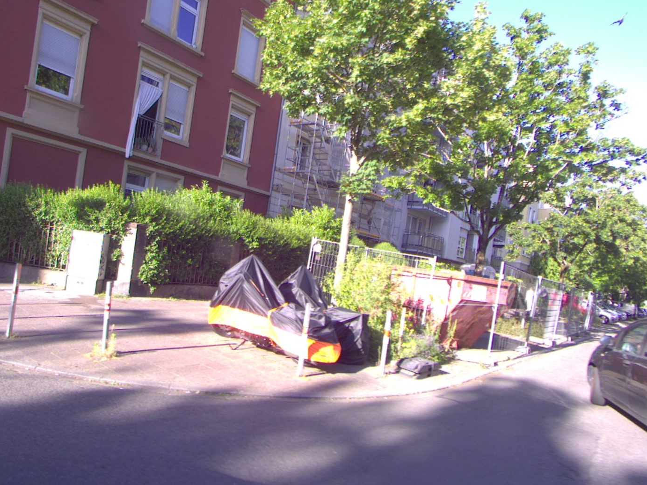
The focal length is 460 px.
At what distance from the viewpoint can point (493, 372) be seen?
936 cm

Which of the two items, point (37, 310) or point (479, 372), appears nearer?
point (37, 310)

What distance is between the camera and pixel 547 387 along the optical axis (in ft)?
29.0

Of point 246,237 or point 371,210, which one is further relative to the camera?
point 371,210

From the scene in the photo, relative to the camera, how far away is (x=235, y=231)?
41.5 ft

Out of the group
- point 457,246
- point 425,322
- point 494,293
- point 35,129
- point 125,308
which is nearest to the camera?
point 125,308

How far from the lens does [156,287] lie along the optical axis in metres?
10.5

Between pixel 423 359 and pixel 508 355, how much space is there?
468cm

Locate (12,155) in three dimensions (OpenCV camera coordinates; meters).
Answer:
(-8.34, -2.24, 11.69)

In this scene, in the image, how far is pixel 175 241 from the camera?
1088 centimetres

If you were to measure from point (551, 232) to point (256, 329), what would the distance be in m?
30.2

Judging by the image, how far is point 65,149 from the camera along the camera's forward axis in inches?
503

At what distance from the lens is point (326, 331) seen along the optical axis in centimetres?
680

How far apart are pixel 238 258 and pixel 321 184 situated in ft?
33.1

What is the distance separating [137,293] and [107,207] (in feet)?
6.52

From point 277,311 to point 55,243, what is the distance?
21.6 ft

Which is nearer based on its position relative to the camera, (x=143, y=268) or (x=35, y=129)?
(x=143, y=268)

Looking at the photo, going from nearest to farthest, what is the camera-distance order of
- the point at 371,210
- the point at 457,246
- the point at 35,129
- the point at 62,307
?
the point at 62,307, the point at 35,129, the point at 371,210, the point at 457,246

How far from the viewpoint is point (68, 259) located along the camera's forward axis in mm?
10158

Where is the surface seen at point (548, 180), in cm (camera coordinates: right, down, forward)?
(792, -209, 1739)

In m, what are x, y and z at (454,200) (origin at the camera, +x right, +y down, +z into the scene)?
(5.23, -1.63, 19.30)

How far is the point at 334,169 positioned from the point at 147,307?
43.4ft

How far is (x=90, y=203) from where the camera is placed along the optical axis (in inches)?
396
